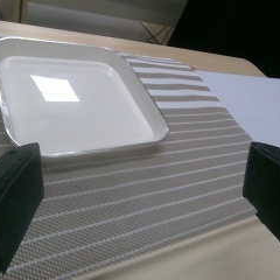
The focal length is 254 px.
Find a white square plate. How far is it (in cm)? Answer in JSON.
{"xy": [72, 96], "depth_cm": 25.8}
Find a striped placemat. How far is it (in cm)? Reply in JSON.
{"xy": [117, 198], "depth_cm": 19.8}
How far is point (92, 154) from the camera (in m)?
0.215
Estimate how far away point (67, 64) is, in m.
0.290
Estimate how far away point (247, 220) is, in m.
0.224
